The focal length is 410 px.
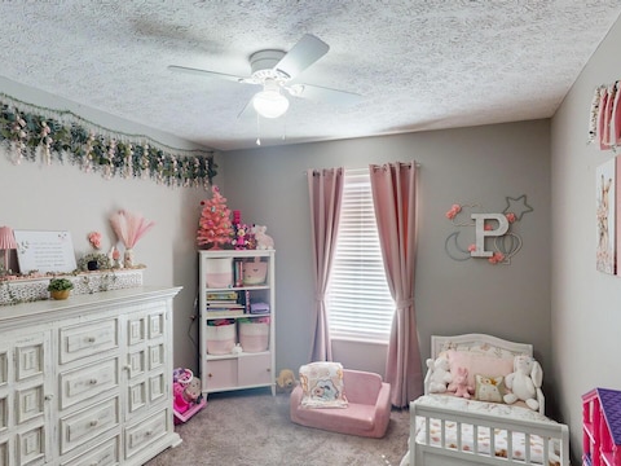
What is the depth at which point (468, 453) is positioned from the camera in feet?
7.92

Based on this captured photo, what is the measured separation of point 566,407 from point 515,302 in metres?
0.88

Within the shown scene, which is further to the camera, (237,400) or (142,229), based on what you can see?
(237,400)

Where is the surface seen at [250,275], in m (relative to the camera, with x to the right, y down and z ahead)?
(-0.59, 0.41, 3.96)

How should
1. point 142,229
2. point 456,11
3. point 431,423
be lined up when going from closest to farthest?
point 456,11 < point 431,423 < point 142,229

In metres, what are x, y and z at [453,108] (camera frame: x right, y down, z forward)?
(1.05, -0.93, 3.11)

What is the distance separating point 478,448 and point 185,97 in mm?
2858

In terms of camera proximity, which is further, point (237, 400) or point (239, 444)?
point (237, 400)

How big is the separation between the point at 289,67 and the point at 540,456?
2495mm

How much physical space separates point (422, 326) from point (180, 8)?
3.14m

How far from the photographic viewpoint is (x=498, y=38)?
6.71 feet

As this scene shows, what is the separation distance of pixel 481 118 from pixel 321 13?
2.11m

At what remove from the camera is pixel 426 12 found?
1.78m

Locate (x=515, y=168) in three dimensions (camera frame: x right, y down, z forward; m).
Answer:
(1.69, -0.53, 3.50)

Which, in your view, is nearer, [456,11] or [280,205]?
[456,11]

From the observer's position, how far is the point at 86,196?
2.90 meters

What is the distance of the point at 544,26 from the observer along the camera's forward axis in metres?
1.94

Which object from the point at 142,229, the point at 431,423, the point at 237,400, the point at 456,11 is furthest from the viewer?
the point at 237,400

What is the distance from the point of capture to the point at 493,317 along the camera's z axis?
3.57 metres

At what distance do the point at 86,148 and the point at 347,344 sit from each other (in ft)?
9.37

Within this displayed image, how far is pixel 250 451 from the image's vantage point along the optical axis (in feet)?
9.66

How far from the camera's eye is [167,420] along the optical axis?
9.81ft

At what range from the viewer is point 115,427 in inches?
99.6
